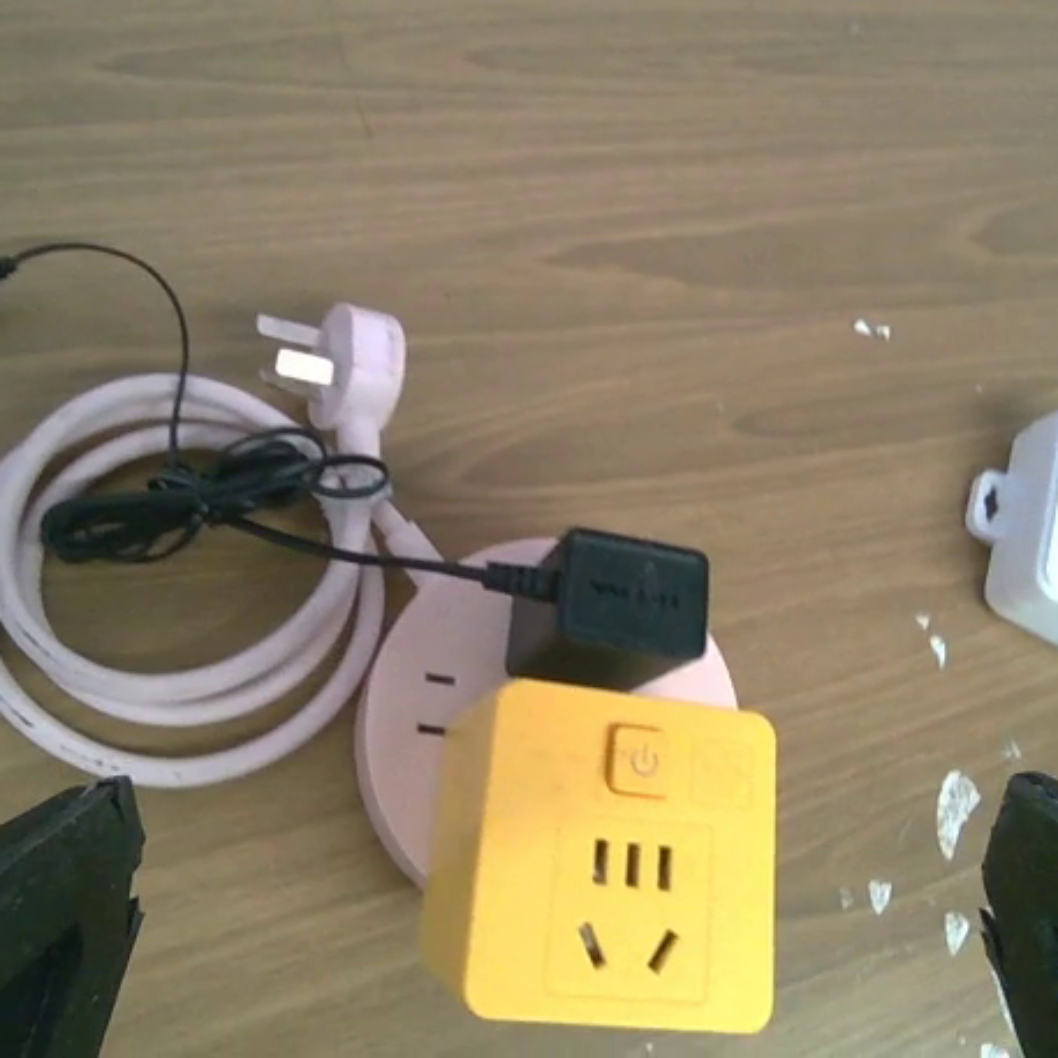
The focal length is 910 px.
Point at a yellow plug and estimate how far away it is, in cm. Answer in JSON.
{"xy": [605, 843], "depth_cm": 16.8}
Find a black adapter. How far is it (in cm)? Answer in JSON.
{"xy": [626, 619], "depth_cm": 19.5}
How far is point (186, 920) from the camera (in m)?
0.220
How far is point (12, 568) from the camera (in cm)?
22.5
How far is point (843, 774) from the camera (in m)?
0.281
